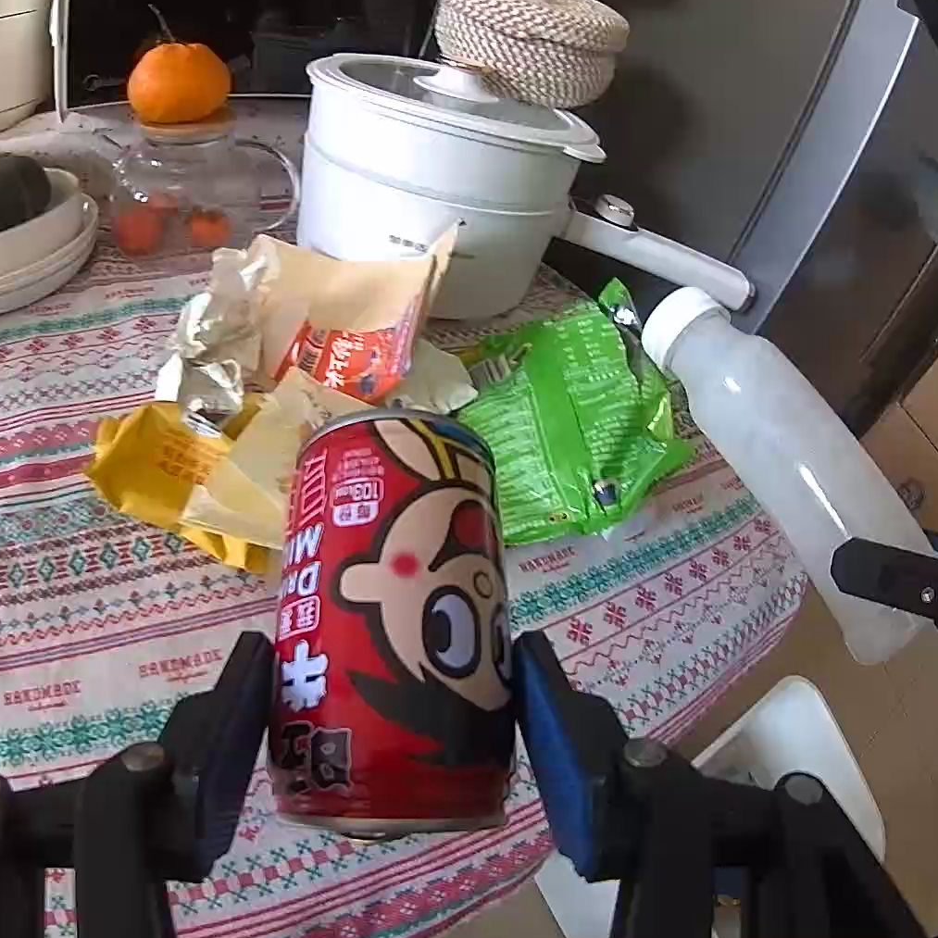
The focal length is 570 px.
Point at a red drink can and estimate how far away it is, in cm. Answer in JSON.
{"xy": [395, 605], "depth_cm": 9.9}
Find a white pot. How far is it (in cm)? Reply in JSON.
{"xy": [433, 179], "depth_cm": 33.2}
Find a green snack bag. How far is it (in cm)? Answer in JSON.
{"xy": [562, 438], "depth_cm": 31.3}
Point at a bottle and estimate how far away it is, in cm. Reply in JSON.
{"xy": [777, 468], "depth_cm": 17.1}
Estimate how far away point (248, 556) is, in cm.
26.6
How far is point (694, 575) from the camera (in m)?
0.34
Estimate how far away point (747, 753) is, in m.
0.42
